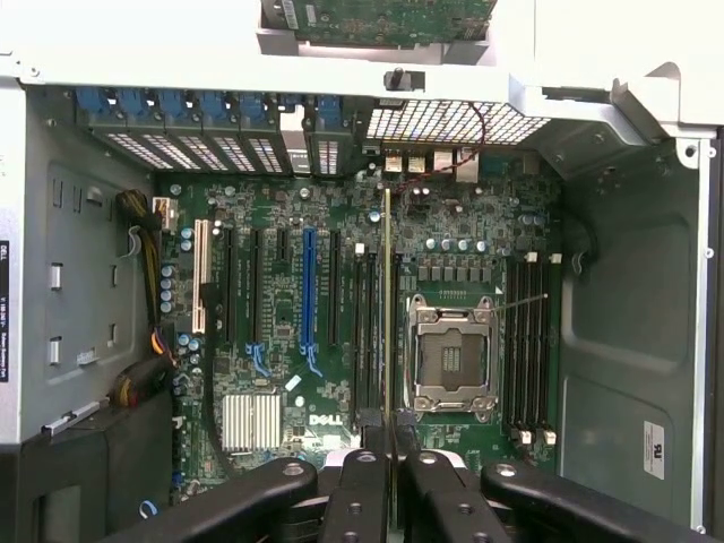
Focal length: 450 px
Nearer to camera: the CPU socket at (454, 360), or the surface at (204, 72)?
surface at (204, 72)
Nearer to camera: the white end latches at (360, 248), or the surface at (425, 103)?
surface at (425, 103)
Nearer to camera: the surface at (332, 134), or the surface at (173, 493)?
surface at (332, 134)
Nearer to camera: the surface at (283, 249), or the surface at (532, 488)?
surface at (532, 488)
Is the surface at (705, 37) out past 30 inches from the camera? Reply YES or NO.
NO
